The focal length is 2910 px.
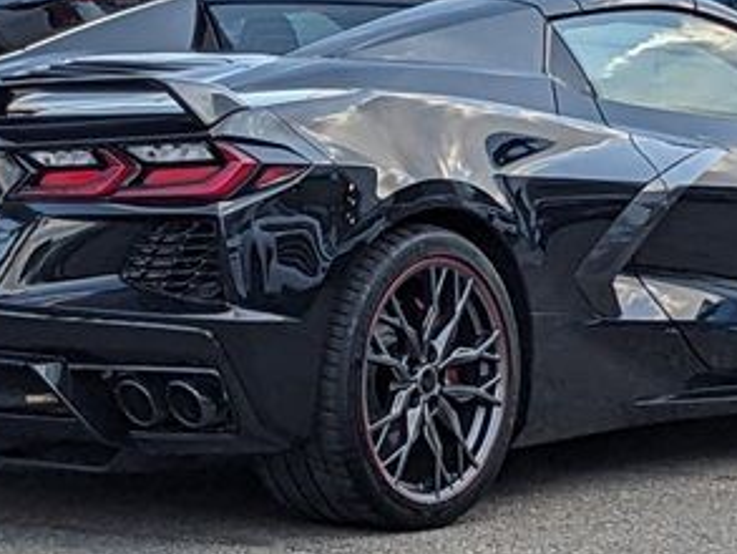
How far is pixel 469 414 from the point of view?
6.82 m

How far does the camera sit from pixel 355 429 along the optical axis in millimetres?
6446

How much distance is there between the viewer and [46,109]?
6460mm

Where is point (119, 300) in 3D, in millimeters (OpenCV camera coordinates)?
(-541, 52, 6320)

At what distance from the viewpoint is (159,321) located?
6.29 meters

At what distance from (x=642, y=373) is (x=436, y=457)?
76cm

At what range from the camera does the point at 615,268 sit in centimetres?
714

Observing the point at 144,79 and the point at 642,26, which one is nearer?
the point at 144,79

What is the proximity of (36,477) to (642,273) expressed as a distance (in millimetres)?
1646

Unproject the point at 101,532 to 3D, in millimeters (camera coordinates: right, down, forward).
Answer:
(-618, 591, 6754)

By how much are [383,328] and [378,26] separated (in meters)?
0.99

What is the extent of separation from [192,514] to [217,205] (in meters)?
0.97

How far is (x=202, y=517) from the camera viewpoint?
22.7ft

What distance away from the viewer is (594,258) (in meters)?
7.08

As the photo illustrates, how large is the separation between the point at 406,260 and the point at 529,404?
0.61 meters

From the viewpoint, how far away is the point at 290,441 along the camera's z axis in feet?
21.1

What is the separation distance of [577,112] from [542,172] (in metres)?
0.33

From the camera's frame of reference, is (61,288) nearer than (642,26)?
Yes

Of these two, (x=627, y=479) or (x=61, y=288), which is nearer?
(x=61, y=288)

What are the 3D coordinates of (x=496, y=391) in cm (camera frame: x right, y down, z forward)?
(30, 27, 683)

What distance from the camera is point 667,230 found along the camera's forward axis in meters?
7.29
